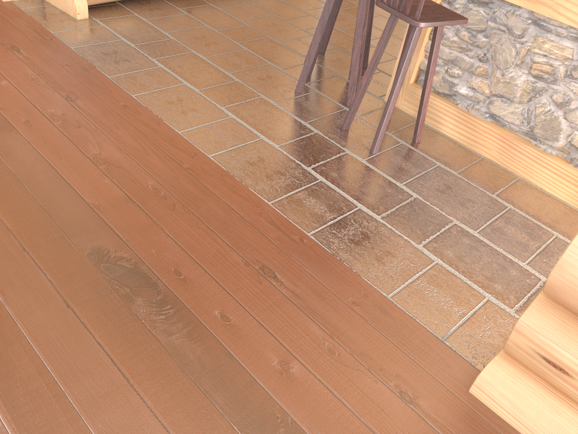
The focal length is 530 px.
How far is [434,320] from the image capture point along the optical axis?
2385mm

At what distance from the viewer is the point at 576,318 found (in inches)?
74.6

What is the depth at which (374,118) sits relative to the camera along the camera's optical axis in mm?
3813

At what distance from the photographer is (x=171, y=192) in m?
2.78

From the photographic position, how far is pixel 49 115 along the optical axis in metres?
3.14

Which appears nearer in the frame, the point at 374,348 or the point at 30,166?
the point at 374,348

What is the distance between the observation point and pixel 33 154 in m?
2.83

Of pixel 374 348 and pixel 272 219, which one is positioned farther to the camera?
pixel 272 219

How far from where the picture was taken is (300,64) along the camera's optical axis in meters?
4.35

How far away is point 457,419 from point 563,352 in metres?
0.46

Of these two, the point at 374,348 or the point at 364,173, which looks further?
the point at 364,173

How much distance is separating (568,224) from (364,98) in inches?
66.6

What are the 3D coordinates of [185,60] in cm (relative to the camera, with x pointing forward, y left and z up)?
(404, 78, 119)

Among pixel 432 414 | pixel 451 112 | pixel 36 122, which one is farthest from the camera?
pixel 451 112

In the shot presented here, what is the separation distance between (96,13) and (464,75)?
302 centimetres

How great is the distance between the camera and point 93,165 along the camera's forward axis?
9.34 feet

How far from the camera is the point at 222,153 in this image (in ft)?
10.3

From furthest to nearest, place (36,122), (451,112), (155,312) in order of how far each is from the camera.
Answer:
(451,112) → (36,122) → (155,312)

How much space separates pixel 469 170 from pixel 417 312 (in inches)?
56.1

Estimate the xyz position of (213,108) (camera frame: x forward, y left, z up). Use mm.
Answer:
(3538, 503, 720)

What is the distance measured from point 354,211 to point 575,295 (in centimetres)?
134

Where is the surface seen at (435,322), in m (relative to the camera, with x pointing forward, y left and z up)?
(2.38, -0.66, -0.47)

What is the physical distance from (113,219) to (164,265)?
1.30ft
